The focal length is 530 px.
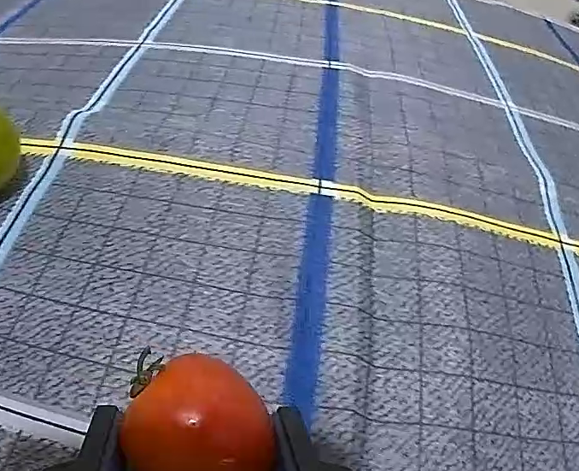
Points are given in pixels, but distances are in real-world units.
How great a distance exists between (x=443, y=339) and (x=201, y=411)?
0.087 meters

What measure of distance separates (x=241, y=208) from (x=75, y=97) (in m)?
0.109

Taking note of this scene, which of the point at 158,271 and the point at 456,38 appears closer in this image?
the point at 158,271

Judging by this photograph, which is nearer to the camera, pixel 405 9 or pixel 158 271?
pixel 158 271

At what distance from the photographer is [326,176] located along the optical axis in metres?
0.202

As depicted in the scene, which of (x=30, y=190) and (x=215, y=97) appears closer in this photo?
(x=30, y=190)

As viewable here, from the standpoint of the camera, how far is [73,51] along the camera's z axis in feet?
0.863

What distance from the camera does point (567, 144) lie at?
259 mm

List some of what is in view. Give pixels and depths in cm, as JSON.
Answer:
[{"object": "checked cloth", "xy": [369, 221], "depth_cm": 18.7}, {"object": "red tomato", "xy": [196, 431], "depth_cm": 9.4}]

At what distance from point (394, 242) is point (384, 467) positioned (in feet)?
0.267

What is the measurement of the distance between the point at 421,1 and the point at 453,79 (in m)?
0.144

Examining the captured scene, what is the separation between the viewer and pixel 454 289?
0.555ft

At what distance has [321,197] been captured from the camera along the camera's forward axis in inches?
7.59

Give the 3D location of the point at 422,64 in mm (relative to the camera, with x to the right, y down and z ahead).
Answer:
(81, -101, 295)

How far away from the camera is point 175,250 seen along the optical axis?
16.6cm

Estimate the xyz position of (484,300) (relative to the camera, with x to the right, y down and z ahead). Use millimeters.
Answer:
(67, 20, 168)

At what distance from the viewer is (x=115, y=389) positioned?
128 millimetres

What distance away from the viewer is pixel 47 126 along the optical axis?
0.209 meters
